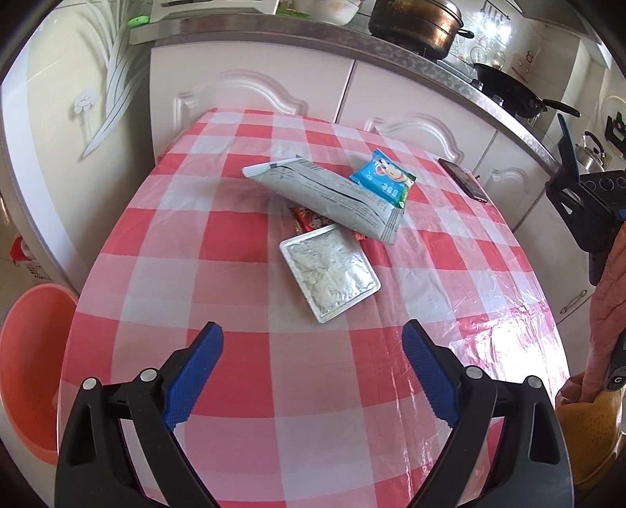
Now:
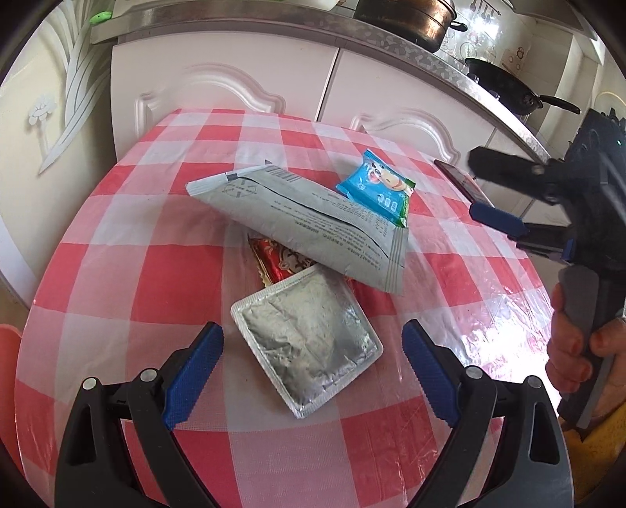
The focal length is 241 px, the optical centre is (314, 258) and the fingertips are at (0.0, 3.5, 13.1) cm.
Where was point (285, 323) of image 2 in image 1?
[314, 256]
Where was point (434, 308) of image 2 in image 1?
[422, 268]
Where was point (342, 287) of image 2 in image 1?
[352, 240]
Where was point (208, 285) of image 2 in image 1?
[259, 237]
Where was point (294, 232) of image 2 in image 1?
[320, 202]
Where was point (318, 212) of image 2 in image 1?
[336, 191]
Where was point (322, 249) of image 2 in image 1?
[338, 213]
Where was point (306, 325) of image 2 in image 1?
[327, 260]
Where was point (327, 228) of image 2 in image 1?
[342, 201]
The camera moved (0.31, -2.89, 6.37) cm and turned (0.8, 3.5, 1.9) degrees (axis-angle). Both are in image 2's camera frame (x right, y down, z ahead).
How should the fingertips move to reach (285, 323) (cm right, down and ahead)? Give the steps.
In image 1: (314, 256)
Lens distortion: small
Corrected for the turn = (314, 256) rotated by (-0.8, -3.5, -1.9) degrees = (299, 260)
Parallax in y = 260 - 323 = -63 px
Pixels from centre = 260 - 258 = 2 px
Depth = (focal length * move down - pixels from centre * move ahead) / parallax = (241 * (-2.89) - 2 * 6.37) / (-63) = (-696.49 - 12.74) / (-63) = -709.23 / (-63) = 11.3 cm
Right of the camera = (x - centre x) * depth / focal length = (285 - 314) * 11.3 / 241 = -1.4 cm
Down from the camera = (y - centre y) * depth / focal length = (323 - 258) * 11.3 / 241 = 3.0 cm
Offset = (right, down, depth) - fingertips = (-1.4, 3.0, 11.3) - (0.0, 3.5, 13.1) = (-1.4, -0.5, -1.8) cm
If I closed now, would that point be between the fingertips? yes
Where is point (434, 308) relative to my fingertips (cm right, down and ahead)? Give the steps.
In image 1: (422, 268)
Lens distortion: too large to triangulate
Depth by eye ~ 16.4 cm
Right of the camera ~ 9.1 cm
Down from the camera ~ 3.8 cm
Offset = (right, down, depth) - fingertips = (9.1, 3.8, 16.4) - (0.0, 3.5, 13.1) = (9.1, 0.3, 3.3) cm
If I closed now, would that point be between the fingertips? no
